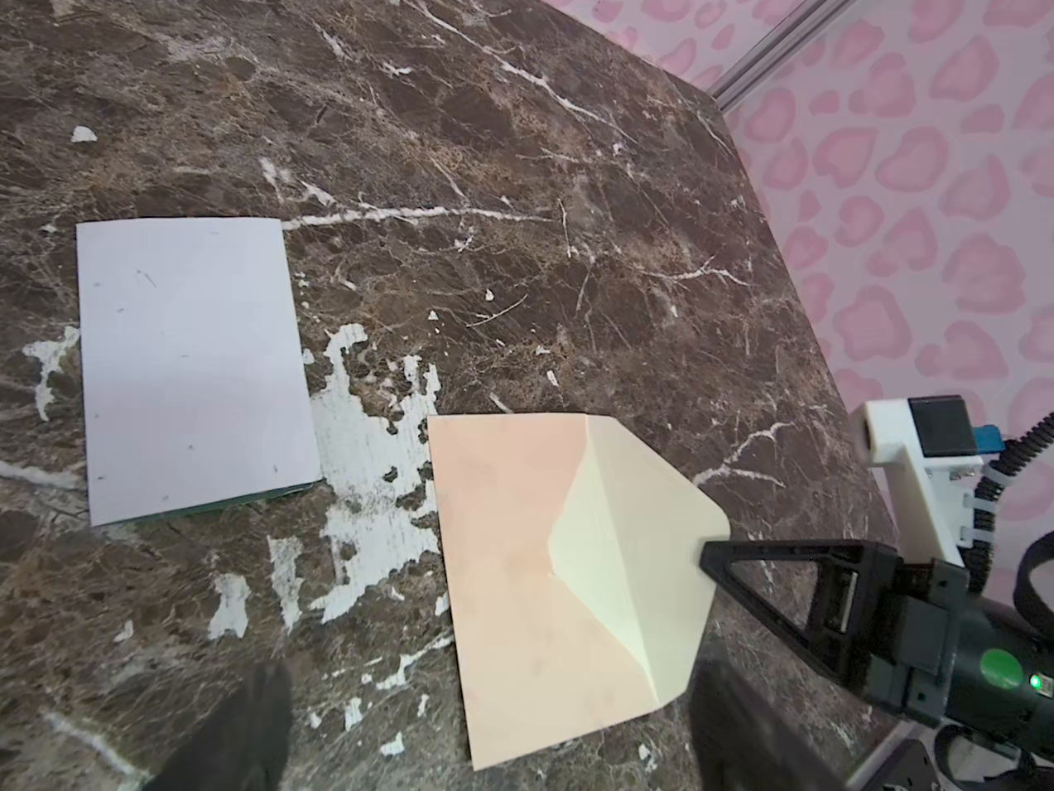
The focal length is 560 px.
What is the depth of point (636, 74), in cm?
66.4
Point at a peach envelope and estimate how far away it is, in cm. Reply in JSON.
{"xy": [508, 583], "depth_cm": 30.3}
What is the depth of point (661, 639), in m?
0.352
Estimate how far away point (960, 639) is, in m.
0.249
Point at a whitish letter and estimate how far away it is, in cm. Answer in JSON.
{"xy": [193, 368], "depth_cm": 24.2}
